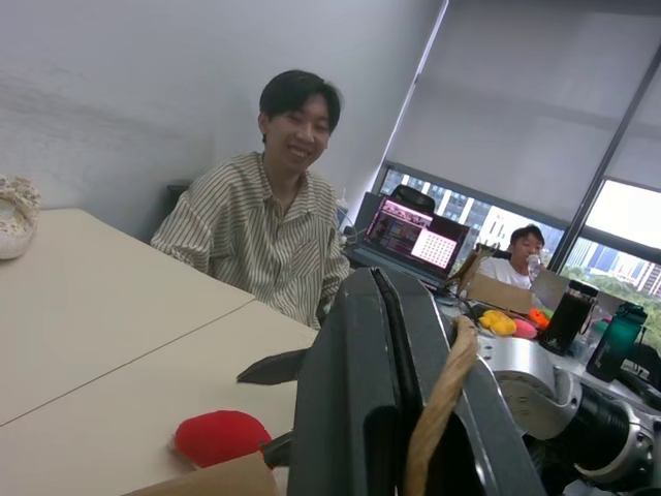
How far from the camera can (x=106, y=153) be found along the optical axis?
32.79 inches

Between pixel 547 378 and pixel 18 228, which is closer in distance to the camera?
pixel 547 378

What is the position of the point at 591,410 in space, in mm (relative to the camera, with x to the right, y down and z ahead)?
(201, 122, 303)

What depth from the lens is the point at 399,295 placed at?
0.078 metres

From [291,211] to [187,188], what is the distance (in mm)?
298

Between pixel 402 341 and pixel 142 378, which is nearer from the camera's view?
pixel 402 341

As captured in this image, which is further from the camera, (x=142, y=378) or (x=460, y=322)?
(x=142, y=378)

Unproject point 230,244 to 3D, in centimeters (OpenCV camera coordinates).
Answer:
(-24.4, -1.3, 104.5)

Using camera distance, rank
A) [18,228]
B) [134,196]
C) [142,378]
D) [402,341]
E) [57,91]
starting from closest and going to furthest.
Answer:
[402,341] → [142,378] → [18,228] → [57,91] → [134,196]

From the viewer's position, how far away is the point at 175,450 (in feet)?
1.076

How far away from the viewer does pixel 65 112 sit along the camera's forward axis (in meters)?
0.720

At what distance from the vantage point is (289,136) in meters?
0.926

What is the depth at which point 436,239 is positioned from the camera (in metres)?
1.523

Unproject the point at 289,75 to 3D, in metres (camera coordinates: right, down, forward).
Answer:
(-0.081, -0.389, 0.907)

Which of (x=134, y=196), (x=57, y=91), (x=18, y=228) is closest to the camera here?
(x=18, y=228)

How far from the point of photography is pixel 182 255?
89.7 cm

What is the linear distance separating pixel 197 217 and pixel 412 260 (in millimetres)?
855

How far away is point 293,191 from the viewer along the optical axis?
105.9 centimetres

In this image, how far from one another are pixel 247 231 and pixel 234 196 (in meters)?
0.091

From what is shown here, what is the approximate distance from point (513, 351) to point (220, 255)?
0.844 meters

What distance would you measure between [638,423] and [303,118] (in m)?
0.802

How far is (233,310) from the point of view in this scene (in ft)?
2.057
